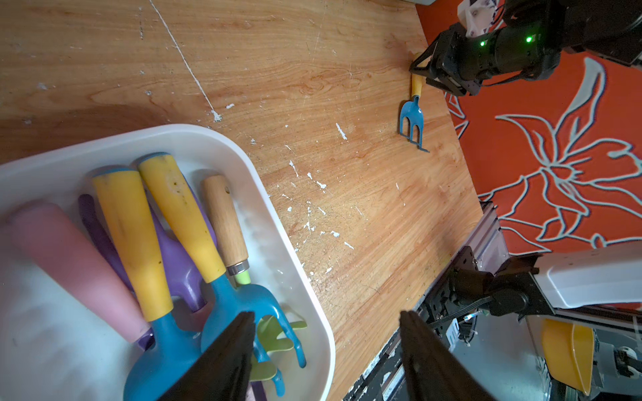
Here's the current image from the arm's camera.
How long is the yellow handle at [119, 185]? 3.9 in
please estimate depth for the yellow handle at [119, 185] 5.9 in
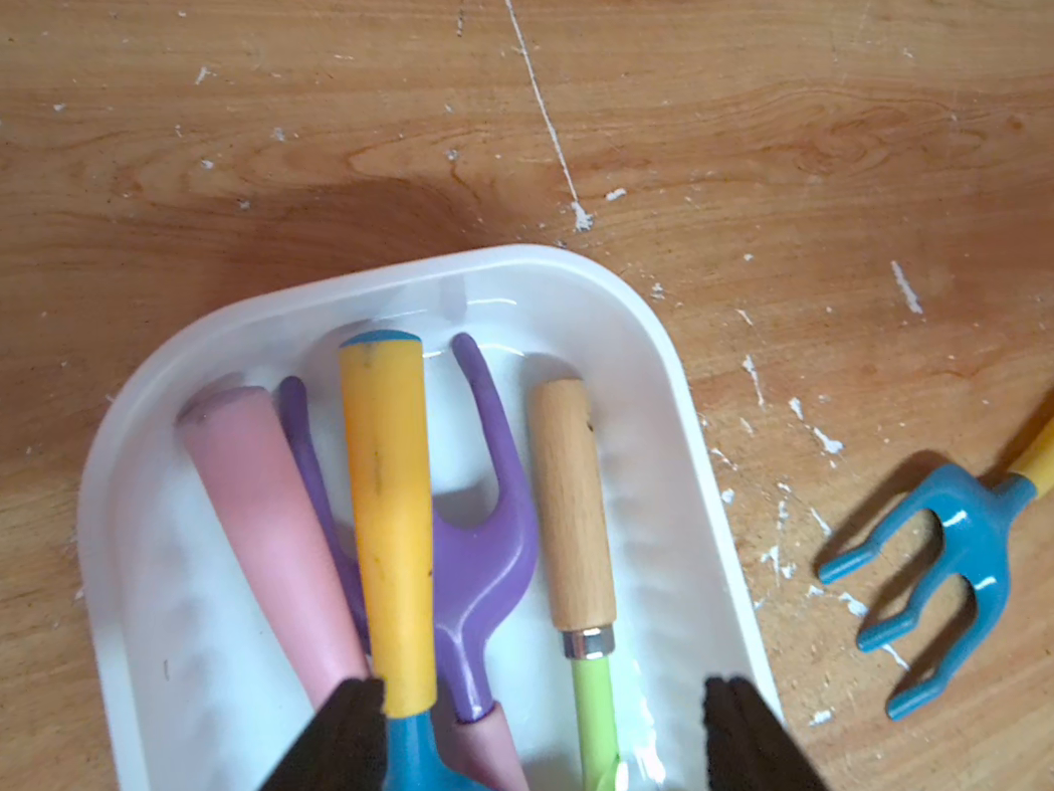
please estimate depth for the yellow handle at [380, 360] 7.8 in
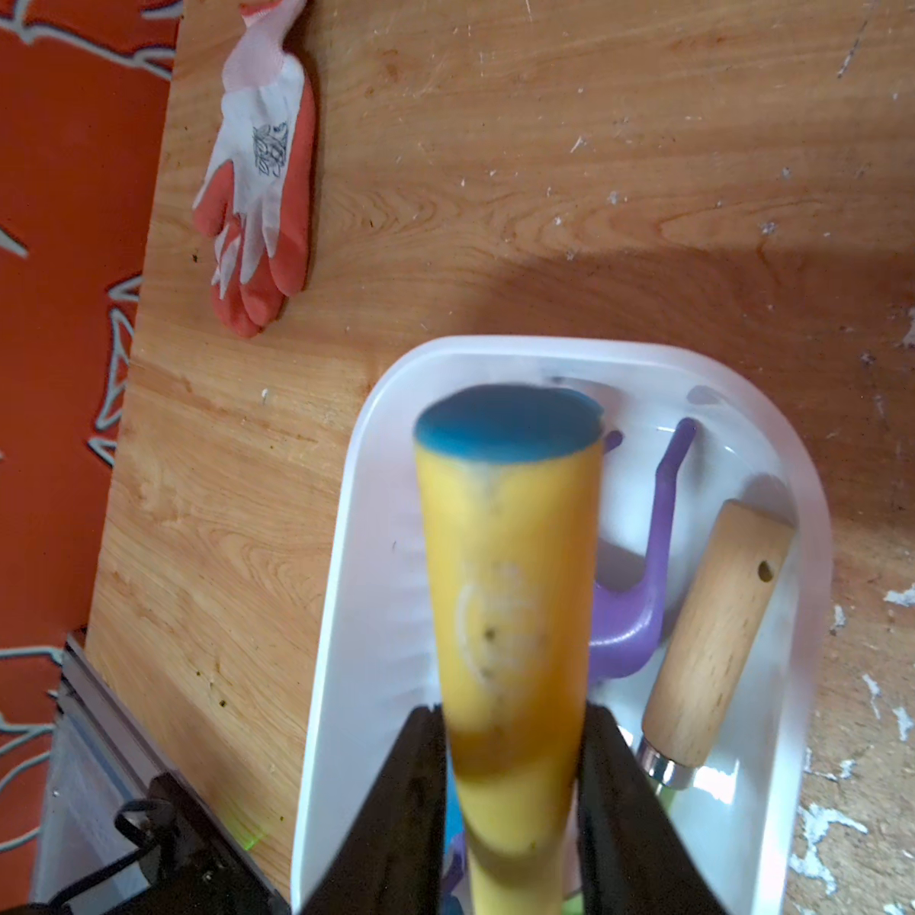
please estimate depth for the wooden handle 6.5 in
